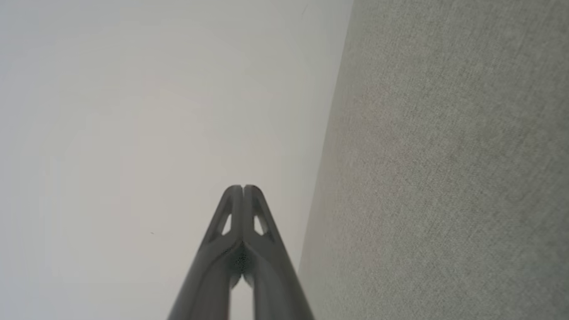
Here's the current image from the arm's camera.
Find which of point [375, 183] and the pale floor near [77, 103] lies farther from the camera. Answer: The pale floor near [77, 103].
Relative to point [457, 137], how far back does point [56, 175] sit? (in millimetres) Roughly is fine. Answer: 381 millimeters.
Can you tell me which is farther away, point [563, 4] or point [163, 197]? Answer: Point [163, 197].
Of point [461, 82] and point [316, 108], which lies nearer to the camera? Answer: Point [461, 82].
